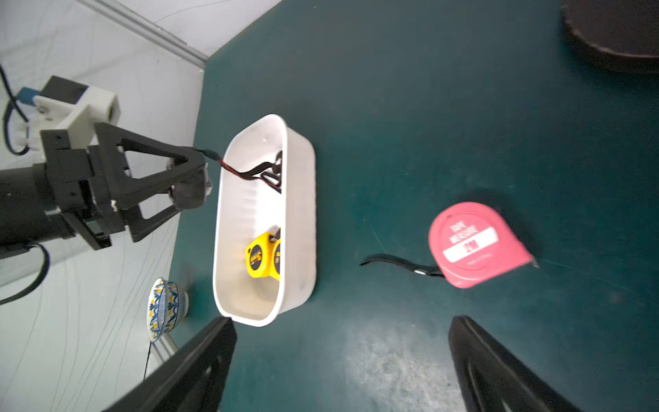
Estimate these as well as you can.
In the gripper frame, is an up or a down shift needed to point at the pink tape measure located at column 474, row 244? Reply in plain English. To aim directly at the pink tape measure located at column 474, row 244, the end effector must shift, in its own frame, down.
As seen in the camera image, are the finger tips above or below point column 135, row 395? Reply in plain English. In the camera image, the finger tips are above point column 135, row 395.
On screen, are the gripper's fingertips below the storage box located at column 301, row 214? Yes.
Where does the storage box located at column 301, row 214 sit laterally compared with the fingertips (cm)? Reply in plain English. Lining my fingers up with the storage box located at column 301, row 214 takes a sideways move of 4.7 centimetres to the left.
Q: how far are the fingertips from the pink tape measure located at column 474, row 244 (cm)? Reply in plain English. The straight-line distance between the gripper tips and the pink tape measure located at column 474, row 244 is 14.0 centimetres.
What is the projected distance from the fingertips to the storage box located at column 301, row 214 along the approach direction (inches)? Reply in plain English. Along the tool axis, the storage box located at column 301, row 214 sits beyond the tool tip by 7.7 inches.
